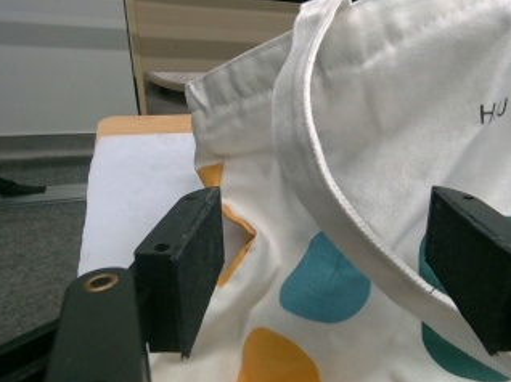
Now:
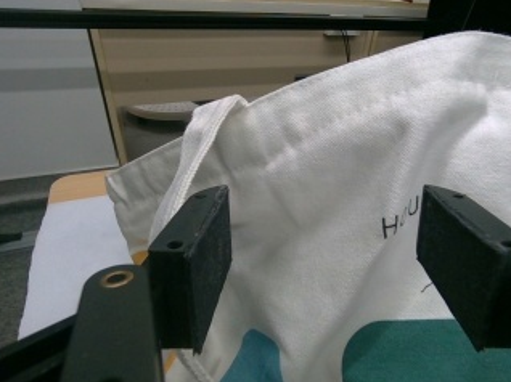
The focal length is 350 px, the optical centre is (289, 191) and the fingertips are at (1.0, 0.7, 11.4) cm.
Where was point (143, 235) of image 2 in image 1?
[217, 145]
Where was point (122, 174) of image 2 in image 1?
[207, 80]
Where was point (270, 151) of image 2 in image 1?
[369, 49]
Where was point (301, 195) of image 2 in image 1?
[394, 91]
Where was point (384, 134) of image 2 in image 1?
[488, 29]
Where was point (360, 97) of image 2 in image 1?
out of view
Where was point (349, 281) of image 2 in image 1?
[442, 163]
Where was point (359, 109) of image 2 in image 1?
[463, 8]
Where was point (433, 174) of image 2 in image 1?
out of view
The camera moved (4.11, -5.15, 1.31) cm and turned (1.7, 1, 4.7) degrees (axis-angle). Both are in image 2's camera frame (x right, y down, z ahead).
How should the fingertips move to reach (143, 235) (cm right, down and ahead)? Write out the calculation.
Match in image 1: (217, 145)
Lens distortion: small
With the camera's turn undone = (217, 145) rotated by (-1.7, -1, -4.7) degrees = (208, 162)
Shift in y = 162 − 235 = -73 px
Pixels from centre = 162 − 191 = -29 px
Depth = (focal length × move down − pixels from centre × move ahead) / shift = (350 × (-5.15) − (-29) × 1.31) / (-73) = (-1802.5 − (-37.99)) / (-73) = -1764.51 / (-73) = 24.2 cm
Right of the camera = (x − centre x) × depth / focal length = (143 − 289) × 24.2 / 350 = -10.1 cm
Down from the camera = (y − centre y) × depth / focal length = (235 − 191) × 24.2 / 350 = 3.0 cm
From the fingertips = (right, down, depth) − fingertips = (-10.1, 3.0, 24.2) − (1.0, 0.7, 11.4) = (-11.1, 2.3, 12.8) cm
Between the fingers? no
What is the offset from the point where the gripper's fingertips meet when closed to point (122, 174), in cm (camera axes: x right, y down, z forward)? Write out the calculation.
Match in image 1: (207, 80)
Lens distortion: small
With the camera's turn undone = (207, 80) rotated by (-1.7, -1, -4.7) degrees = (193, 98)
Shift in y = 98 − 174 = -76 px
Pixels from centre = 98 − 191 = -93 px
Depth = (focal length × move down − pixels from centre × move ahead) / shift = (350 × (-5.15) − (-93) × 1.31) / (-76) = (-1802.5 − (-121.83)) / (-76) = -1680.67 / (-76) = 22.1 cm
Right of the camera = (x − centre x) × depth / focal length = (122 − 289) × 22.1 / 350 = -10.5 cm
Down from the camera = (y − centre y) × depth / focal length = (174 − 191) × 22.1 / 350 = -1.1 cm
From the fingertips = (right, down, depth) − fingertips = (-10.5, -1.1, 22.1) − (1.0, 0.7, 11.4) = (-11.5, -1.8, 10.7) cm
Between the fingers? no
